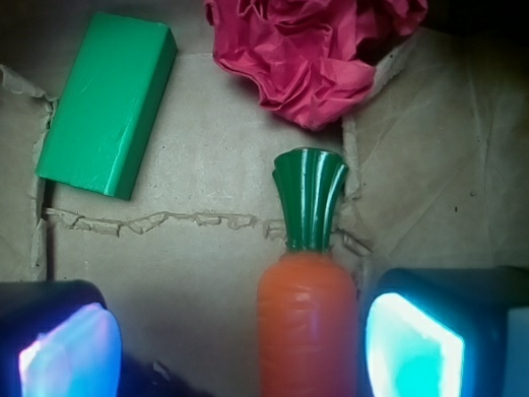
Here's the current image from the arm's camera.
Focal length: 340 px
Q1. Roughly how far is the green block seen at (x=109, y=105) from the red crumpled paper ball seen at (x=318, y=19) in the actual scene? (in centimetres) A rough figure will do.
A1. Around 7 centimetres.

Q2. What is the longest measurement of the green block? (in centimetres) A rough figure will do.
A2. Looks like 6 centimetres.

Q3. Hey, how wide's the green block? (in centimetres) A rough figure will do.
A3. It measures about 3 centimetres.

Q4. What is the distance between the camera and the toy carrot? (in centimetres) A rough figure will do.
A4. About 9 centimetres from the camera.

